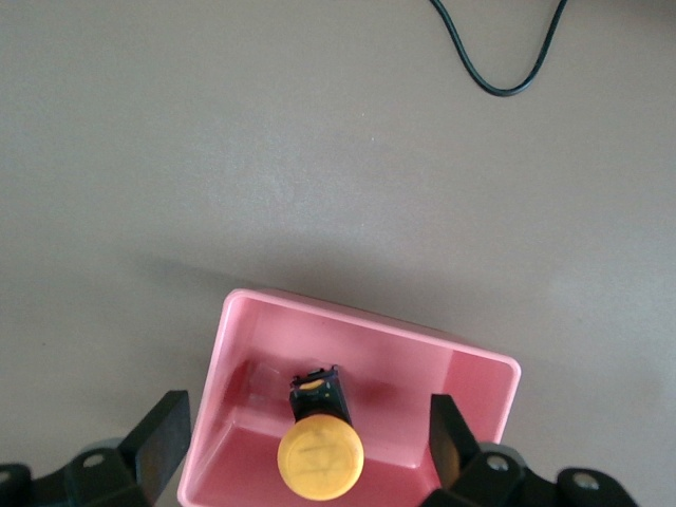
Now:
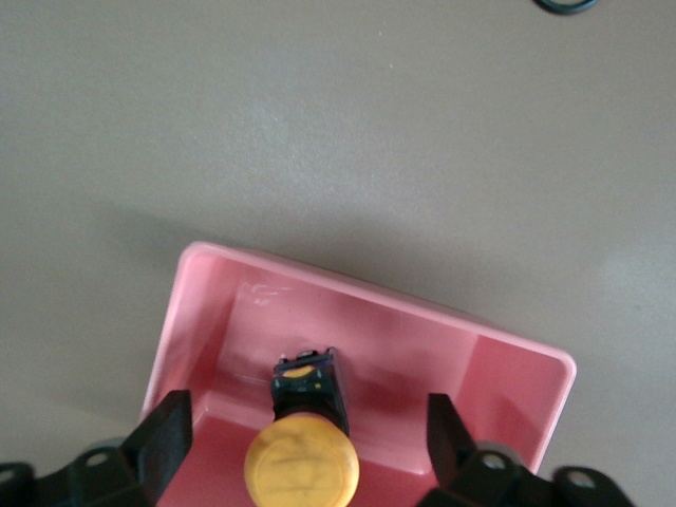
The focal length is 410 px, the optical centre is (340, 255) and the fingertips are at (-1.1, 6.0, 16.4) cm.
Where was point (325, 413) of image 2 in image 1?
[335, 414]
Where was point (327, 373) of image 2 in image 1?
[334, 385]
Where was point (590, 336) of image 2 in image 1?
[544, 346]
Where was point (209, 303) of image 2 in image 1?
[240, 335]
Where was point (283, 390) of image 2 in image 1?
[300, 400]
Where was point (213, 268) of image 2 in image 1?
[244, 308]
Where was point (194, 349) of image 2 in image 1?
[229, 371]
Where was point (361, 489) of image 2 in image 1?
[364, 476]
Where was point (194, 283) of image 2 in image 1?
[232, 321]
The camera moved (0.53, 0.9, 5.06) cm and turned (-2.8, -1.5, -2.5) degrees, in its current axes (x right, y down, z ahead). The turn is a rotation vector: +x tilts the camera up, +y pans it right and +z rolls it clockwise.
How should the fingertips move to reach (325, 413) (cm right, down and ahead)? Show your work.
Match in image 1: (335, 414)
Lens distortion: small
With the camera's turn undone = (335, 414) rotated by (2.8, 1.5, 2.5) degrees = (339, 391)
Parallax in y = 391 - 413 = -22 px
Pixels from centre = 391 - 255 = 136 px
Depth = (focal length · move down - pixels from centre · move ahead) / parallax = (410 · 0.9 - 136 · 5.06) / (-22) = (369 - 688.16) / (-22) = -319.16 / (-22) = 14.5 cm
Right of the camera = (x - centre x) · depth / focal length = (325 - 340) · 14.5 / 410 = -0.5 cm
Down from the camera = (y - centre y) · depth / focal length = (413 - 255) · 14.5 / 410 = 5.6 cm
Offset = (right, down, depth) - fingertips = (-0.5, 5.6, 14.5) - (-1.1, 6.0, 16.4) = (0.6, -0.4, -1.9) cm
Between the fingers? yes
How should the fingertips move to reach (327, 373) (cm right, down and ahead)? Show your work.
Match in image 1: (334, 385)
Lens distortion: small
With the camera's turn undone = (334, 385) rotated by (2.8, 1.5, 2.5) degrees = (340, 363)
Parallax in x = 340 - 327 = 13 px
Pixels from centre = 340 - 340 = 0 px
Depth = (focal length · move right - pixels from centre · move ahead) / parallax = (410 · 0.53 - 0 · 5.06) / 13 = (217.3 - 0) / 13 = 217.3 / 13 = 16.7 cm
Right of the camera = (x - centre x) · depth / focal length = (327 - 340) · 16.7 / 410 = -0.5 cm
Down from the camera = (y - centre y) · depth / focal length = (373 - 255) · 16.7 / 410 = 4.8 cm
Offset = (right, down, depth) - fingertips = (-0.5, 4.8, 16.7) - (-1.1, 6.0, 16.4) = (0.6, -1.2, 0.3) cm
Between the fingers? maybe
